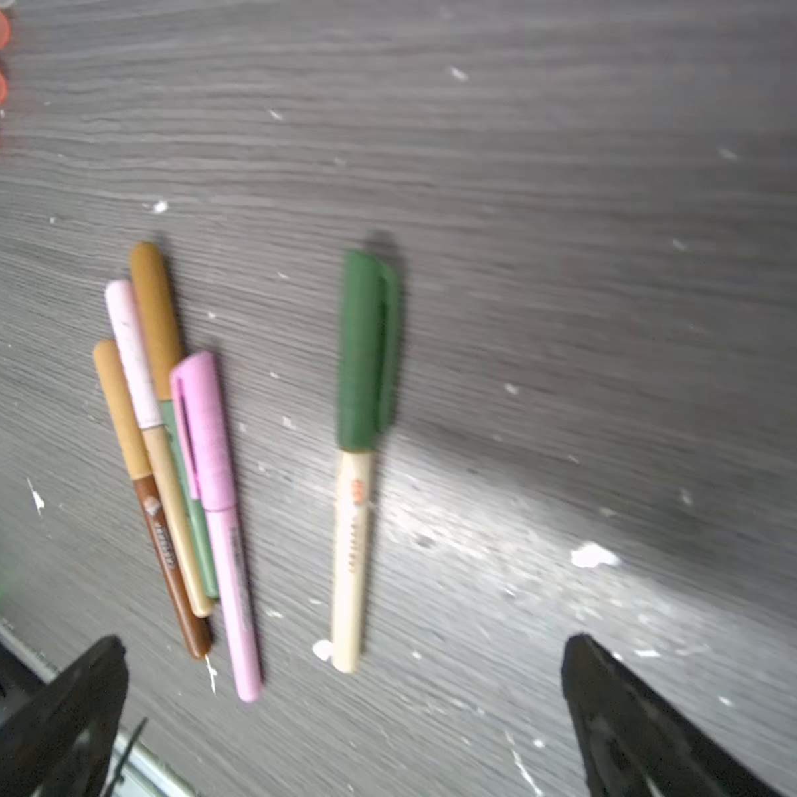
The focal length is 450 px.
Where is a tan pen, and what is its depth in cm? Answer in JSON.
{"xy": [121, 303], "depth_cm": 18.3}
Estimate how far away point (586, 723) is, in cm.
8.8
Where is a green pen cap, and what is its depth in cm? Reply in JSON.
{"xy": [373, 294], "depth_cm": 13.5}
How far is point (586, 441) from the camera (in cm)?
12.4
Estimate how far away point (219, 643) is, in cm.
20.5
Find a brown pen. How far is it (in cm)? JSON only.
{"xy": [196, 637], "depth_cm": 19.9}
